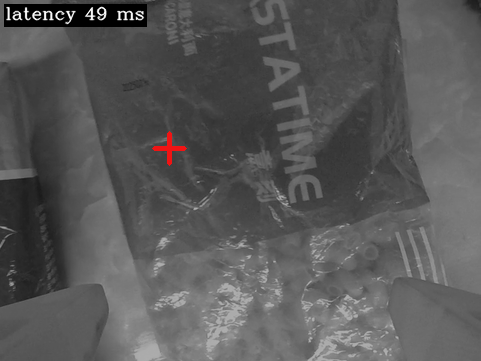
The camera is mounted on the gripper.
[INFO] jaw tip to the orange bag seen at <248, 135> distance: 7.4 cm
